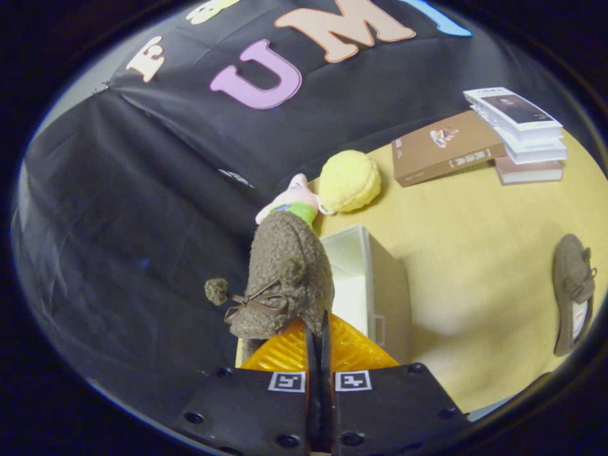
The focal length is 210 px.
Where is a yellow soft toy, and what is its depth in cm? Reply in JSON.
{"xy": [350, 175], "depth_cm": 44.4}
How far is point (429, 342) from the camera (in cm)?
26.5
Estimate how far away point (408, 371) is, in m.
0.062
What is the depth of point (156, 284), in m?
0.480
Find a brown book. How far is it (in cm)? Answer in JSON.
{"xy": [455, 143], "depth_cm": 33.9}
